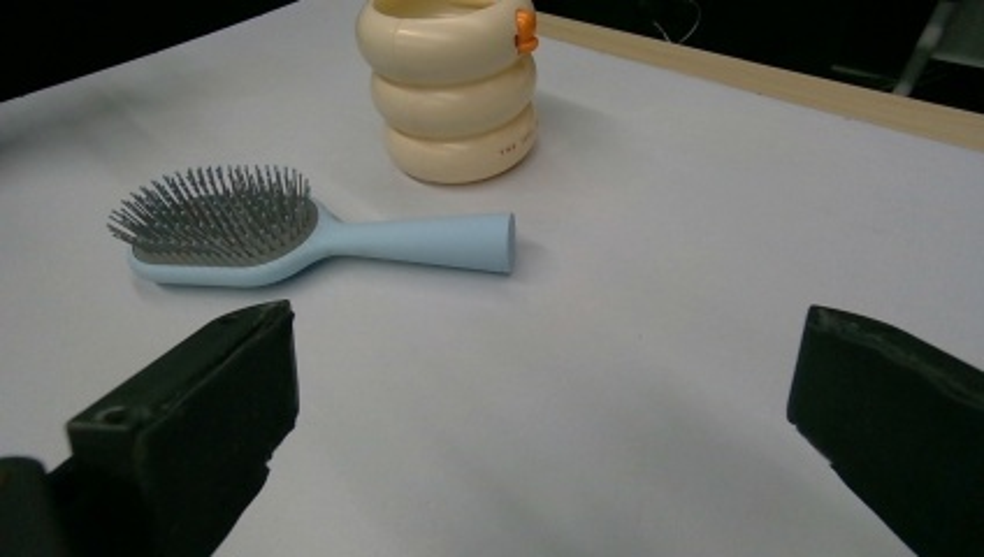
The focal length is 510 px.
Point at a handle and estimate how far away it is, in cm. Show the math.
Position in the image: (465, 242)
Opposite edges: (323, 243), (514, 243)
Span in the image = 514 − 323 = 191 px
Actual span ≈ 10.4 cm
Depth = focal length × actual span / span in the image = 510 × 10.4 / 191 = 27.8 cm
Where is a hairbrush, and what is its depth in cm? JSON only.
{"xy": [223, 226], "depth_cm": 27.6}
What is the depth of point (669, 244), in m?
0.266
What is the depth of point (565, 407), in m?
0.207
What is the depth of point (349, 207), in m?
0.317
